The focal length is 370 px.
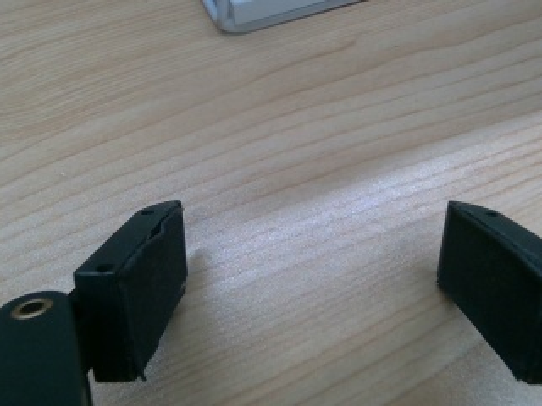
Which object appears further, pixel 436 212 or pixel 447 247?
pixel 436 212

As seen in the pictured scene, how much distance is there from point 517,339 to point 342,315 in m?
0.042

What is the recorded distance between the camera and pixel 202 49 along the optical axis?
0.503 ft

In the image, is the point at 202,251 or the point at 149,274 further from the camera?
the point at 202,251

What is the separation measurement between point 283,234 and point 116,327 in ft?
0.192

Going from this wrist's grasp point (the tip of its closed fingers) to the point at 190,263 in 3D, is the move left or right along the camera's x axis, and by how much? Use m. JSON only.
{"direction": "left", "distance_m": 0.035}

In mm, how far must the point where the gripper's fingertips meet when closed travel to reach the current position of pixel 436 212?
41

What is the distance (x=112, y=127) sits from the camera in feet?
0.439

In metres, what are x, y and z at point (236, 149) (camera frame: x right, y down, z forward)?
(-0.012, -0.018, 0.128)

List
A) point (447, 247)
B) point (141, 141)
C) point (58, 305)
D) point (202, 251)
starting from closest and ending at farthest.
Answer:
point (58, 305) < point (447, 247) < point (202, 251) < point (141, 141)

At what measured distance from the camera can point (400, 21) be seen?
0.528 ft

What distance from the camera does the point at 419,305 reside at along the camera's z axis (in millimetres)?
101

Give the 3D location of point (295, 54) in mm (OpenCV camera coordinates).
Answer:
(10, -61, 151)

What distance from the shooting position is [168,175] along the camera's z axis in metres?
0.123

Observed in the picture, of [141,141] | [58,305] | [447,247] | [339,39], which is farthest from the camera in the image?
[339,39]

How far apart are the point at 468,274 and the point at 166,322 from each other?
6.6 cm

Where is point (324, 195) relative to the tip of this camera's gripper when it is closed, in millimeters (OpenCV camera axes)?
(6, -10, 5)

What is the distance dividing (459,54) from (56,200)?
16.2cm

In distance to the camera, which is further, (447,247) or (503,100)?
(503,100)

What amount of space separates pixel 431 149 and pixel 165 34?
0.119m

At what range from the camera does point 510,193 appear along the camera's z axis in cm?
11.7

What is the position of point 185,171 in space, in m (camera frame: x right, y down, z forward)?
(-0.029, -0.010, 0.124)

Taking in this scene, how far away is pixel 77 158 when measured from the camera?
0.418 ft

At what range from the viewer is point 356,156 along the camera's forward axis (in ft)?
0.412

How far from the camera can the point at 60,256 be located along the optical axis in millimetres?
110

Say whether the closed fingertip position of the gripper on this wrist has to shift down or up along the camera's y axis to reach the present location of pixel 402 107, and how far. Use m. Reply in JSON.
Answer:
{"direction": "up", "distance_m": 0.043}

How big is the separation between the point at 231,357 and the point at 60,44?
147mm
